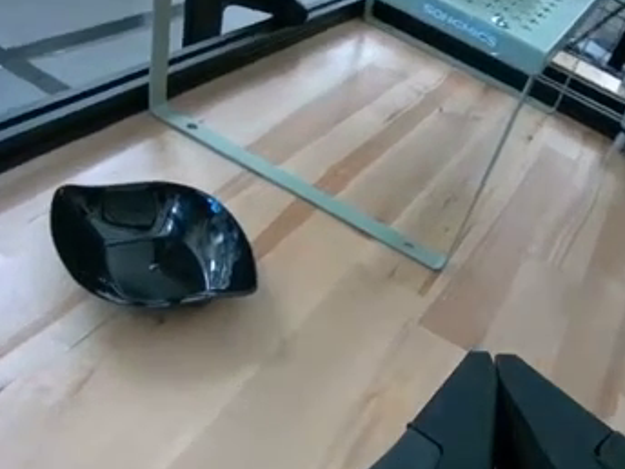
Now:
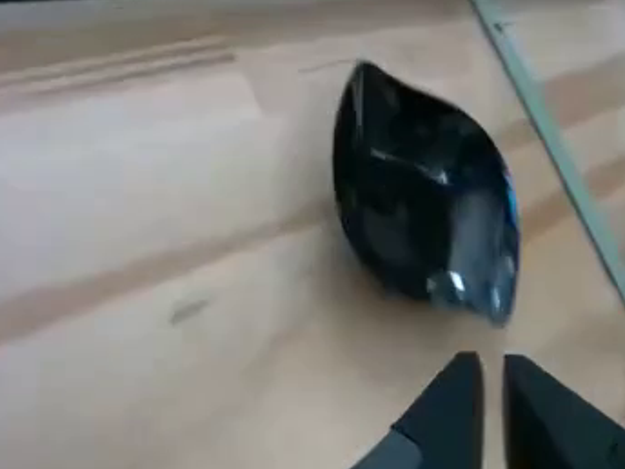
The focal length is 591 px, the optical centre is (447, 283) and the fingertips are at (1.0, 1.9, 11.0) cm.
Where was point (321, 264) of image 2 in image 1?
[96, 324]
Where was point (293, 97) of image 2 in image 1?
[28, 238]
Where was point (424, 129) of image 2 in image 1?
[151, 212]
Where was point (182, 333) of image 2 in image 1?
out of view
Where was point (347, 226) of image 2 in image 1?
[103, 294]
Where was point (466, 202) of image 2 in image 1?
[193, 235]
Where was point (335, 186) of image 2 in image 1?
[72, 275]
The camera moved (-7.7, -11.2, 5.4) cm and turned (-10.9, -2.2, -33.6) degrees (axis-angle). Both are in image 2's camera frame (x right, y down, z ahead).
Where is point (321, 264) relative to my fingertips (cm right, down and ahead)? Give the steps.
Match in image 1: (96, 324)
Lens distortion: small
Without the rotation = (96, 324) rotated by (10.9, 2.2, 33.6) degrees = (181, 19)
Disparity in y = 19 - 264 = -245 px
Pixels from centre = 19 - 283 = -264 px
Depth = (focal length * move down - pixels from centre * move ahead) / disparity = (591 * (-11.2) - (-264) * 5.4) / (-245) = (-6619.2 - (-1425.6)) / (-245) = -5193.6 / (-245) = 21.2 cm
Right of the camera = (x - centre x) * depth / focal length = (321 - 447) * 21.2 / 591 = -4.5 cm
Down from the camera = (y - centre y) * depth / focal length = (264 - 283) * 21.2 / 591 = -0.7 cm
From the fingertips = (right, down, depth) - fingertips = (-4.5, -0.7, 21.2) - (1.0, 1.9, 11.0) = (-5.5, -2.6, 10.2) cm
Is that point where the fingertips would close? no
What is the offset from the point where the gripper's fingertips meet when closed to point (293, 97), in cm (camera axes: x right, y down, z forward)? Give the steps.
Match in image 1: (28, 238)
Lens distortion: small
Without the rotation = (28, 238) rotated by (10.9, 2.2, 33.6) degrees = (163, -102)
Disparity in y = -102 - 97 = -199 px
Pixels from centre = -102 - 283 = -385 px
Depth = (focal length * move down - pixels from centre * move ahead) / disparity = (591 * (-11.2) - (-385) * 5.4) / (-199) = (-6619.2 - (-2079)) / (-199) = -4540.2 / (-199) = 22.8 cm
Right of the camera = (x - centre x) * depth / focal length = (293 - 447) * 22.8 / 591 = -5.9 cm
Down from the camera = (y - centre y) * depth / focal length = (97 - 283) * 22.8 / 591 = -7.2 cm
From the fingertips = (right, down, depth) - fingertips = (-5.9, -7.2, 22.8) - (1.0, 1.9, 11.0) = (-6.9, -9.1, 11.8) cm
Is that point where the fingertips would close? no
